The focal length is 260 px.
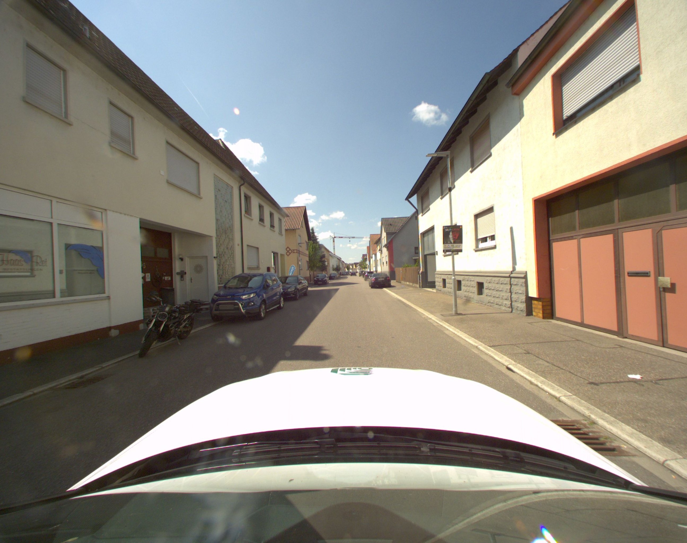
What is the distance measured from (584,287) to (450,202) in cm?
404

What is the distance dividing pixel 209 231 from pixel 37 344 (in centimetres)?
706

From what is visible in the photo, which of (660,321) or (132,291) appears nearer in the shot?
(660,321)

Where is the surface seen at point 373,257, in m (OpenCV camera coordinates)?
(6.02, -2.88, 61.12)

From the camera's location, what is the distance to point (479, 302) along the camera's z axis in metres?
9.89

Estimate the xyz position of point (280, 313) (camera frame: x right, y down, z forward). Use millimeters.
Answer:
(-2737, 1712, 10327)

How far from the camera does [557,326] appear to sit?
5.80m

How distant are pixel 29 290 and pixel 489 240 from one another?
43.5ft

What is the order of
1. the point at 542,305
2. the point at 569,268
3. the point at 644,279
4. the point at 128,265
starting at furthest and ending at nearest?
the point at 128,265
the point at 542,305
the point at 569,268
the point at 644,279

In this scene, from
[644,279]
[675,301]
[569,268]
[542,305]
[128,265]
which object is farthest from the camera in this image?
[128,265]

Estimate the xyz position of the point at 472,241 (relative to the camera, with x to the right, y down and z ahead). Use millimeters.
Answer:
(5058, -1141, 10481)

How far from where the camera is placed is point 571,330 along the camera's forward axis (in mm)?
5490

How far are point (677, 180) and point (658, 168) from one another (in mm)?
319

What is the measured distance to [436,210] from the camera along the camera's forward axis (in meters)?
15.0

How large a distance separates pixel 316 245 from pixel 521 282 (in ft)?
150

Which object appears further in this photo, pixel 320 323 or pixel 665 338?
pixel 320 323

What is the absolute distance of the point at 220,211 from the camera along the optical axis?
1259 centimetres

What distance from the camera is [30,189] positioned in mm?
5126

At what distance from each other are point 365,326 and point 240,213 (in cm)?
1098

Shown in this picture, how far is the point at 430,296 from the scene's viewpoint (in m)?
13.3

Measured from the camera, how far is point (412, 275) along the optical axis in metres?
22.4

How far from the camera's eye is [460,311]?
8.57 meters

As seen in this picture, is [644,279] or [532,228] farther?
[532,228]
